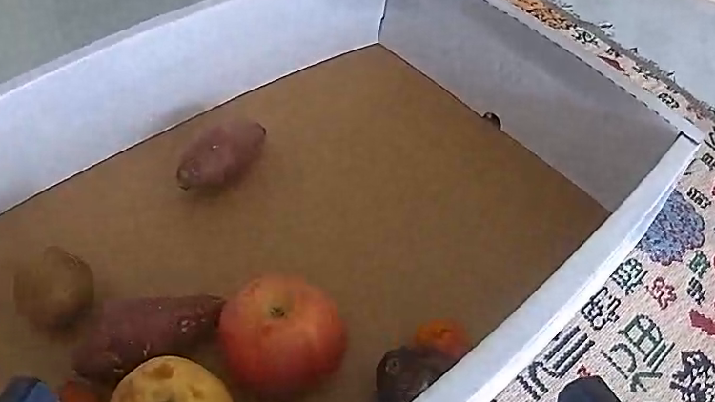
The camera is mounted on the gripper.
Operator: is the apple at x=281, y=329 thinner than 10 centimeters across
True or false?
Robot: True.
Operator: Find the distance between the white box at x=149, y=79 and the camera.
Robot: Approx. 40.2 centimeters.
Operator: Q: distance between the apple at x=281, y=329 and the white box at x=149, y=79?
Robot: Approx. 21.8 centimeters.
